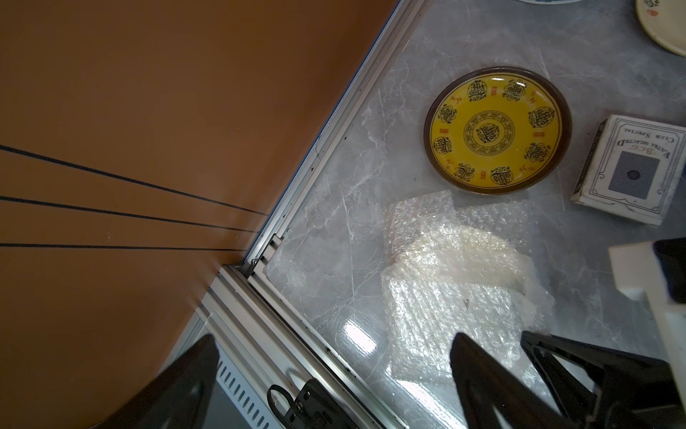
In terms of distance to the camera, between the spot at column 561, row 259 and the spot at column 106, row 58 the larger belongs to the spot at column 561, row 259.
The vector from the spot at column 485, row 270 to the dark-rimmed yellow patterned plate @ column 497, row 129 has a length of 16.2 cm.
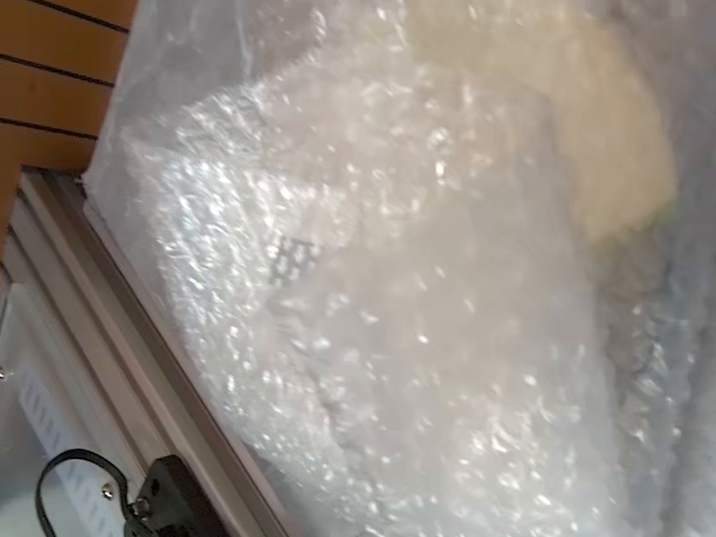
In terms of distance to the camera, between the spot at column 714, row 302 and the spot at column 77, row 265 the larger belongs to the spot at column 77, row 265.
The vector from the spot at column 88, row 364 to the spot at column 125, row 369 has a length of 4.3 cm.
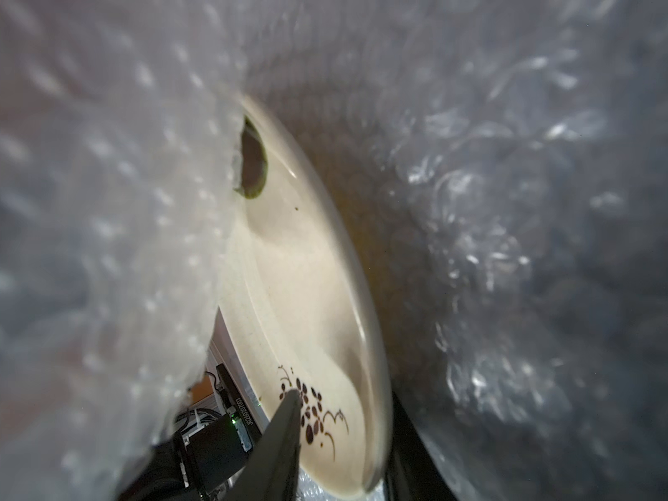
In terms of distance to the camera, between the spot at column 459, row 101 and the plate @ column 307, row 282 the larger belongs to the plate @ column 307, row 282.
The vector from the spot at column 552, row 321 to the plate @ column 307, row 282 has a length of 7.4 cm.
